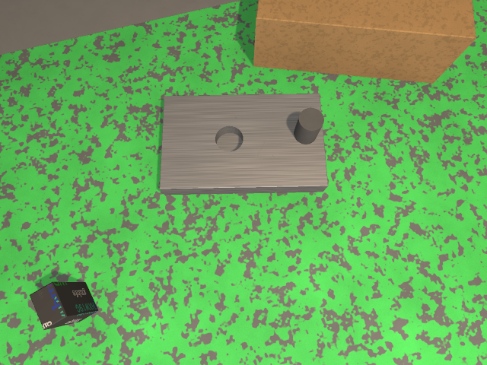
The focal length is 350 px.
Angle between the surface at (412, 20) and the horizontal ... 0°
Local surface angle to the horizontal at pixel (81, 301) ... 90°
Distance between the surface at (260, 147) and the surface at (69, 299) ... 20.7 cm
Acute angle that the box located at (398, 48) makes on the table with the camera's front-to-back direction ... 85°
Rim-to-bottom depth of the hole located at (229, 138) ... 1.6 cm
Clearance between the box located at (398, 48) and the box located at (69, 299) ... 27.7 cm
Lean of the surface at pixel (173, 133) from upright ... 90°
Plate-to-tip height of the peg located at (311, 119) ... 3.1 cm
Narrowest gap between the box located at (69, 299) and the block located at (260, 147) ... 10.6 cm
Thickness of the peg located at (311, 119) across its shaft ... 2.2 cm
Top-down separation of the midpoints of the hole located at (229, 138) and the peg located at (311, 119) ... 7.4 cm
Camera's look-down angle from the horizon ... 74°
